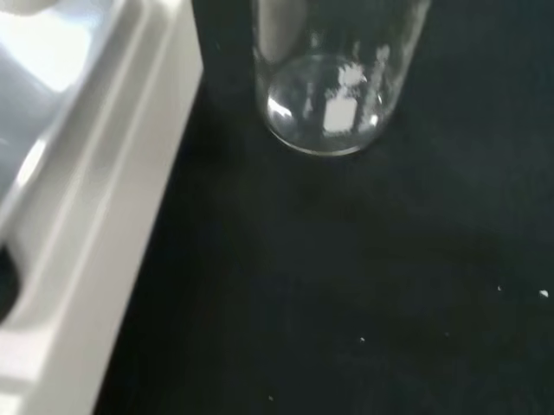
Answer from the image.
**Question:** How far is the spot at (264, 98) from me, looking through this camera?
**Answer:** ~0.228 meters

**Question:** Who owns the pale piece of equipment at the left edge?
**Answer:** I can't tell from the photo who owns it.

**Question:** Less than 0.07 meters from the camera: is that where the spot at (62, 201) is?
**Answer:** No

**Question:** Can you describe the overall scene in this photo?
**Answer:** A clear glass container with white markings stands on a dark surface near the top of the view. A pale piece of equipment with a shiny metallic area runs along the left side. A few small light specks are scattered over the dark surface.

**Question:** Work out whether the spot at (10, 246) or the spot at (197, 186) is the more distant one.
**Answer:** The spot at (197, 186)

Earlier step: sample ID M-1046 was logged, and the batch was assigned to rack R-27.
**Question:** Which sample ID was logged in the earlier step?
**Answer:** M-1046

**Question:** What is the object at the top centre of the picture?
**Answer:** It is a clear glass beaker with white printed markings.

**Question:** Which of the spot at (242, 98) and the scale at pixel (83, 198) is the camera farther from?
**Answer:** The spot at (242, 98)

